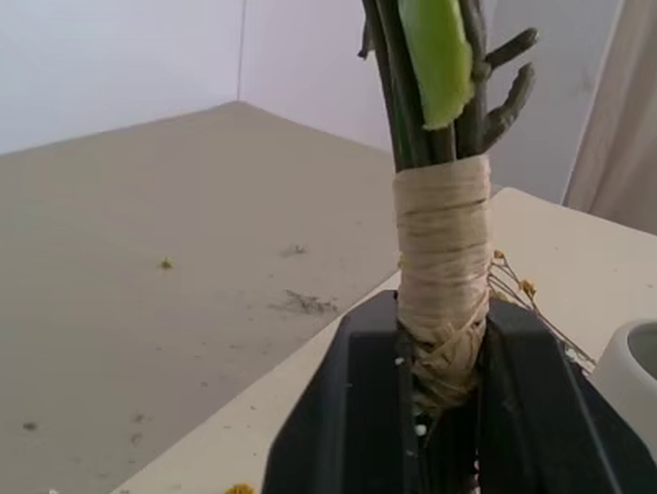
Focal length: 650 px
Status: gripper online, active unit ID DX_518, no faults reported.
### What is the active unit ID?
The active unit ID is DX_518.

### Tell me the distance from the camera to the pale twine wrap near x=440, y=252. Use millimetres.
74

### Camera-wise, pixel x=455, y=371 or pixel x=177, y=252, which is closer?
pixel x=455, y=371

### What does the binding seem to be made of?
Raffia or a similar natural fibre

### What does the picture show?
A dark gripper holds a bundle of green stems bound with a pale wrap, above a light surface scattered with plant debris.

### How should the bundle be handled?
Grip it gently around the bound part so the stems aren't crushed.

